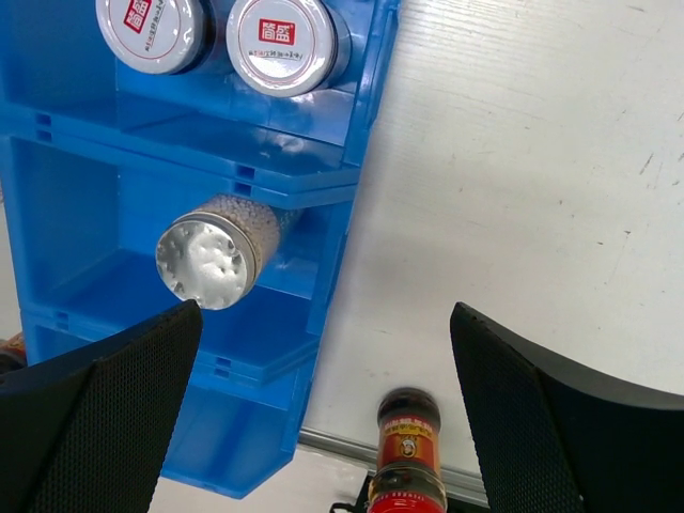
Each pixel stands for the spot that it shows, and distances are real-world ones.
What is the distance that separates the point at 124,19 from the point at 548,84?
0.29 meters

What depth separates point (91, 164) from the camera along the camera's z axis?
0.35 m

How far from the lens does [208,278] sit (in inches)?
9.45

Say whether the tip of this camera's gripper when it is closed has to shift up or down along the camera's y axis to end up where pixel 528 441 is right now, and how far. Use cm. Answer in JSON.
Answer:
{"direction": "down", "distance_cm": 2.1}

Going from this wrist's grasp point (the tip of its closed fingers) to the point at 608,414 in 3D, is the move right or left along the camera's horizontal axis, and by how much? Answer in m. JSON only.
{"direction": "right", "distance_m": 0.045}

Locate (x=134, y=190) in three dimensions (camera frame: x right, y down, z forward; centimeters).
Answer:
(-19.7, -6.8, 39.4)

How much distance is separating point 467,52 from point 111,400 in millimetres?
321

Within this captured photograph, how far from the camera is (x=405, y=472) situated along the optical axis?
34.7 centimetres

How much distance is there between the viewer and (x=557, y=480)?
0.07m

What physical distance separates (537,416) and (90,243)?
1.307 ft

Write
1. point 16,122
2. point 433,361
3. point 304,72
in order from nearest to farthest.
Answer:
point 304,72 < point 16,122 < point 433,361

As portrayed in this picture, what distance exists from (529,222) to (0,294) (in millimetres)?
571

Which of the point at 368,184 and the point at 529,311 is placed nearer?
the point at 368,184

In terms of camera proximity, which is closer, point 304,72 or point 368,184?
point 304,72

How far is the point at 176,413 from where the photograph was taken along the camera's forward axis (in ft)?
0.43

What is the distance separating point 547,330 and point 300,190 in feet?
0.91

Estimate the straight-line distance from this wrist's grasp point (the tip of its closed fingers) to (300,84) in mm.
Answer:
154

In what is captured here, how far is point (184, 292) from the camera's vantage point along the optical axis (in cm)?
24.7

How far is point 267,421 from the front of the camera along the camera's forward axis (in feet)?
1.52

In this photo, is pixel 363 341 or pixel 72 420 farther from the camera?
pixel 363 341

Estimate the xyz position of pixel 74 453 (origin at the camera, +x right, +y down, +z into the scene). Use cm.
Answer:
(-5.2, 3.7, 8.0)

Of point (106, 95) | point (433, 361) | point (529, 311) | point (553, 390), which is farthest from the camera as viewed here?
point (433, 361)

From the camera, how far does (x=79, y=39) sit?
0.30 metres

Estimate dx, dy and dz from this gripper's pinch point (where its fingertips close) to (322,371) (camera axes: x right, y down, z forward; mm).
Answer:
(-15, 101, 304)

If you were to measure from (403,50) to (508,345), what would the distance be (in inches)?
11.04

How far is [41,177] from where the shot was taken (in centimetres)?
30.2

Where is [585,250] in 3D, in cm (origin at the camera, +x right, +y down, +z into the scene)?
(20.9, -1.1, 35.7)
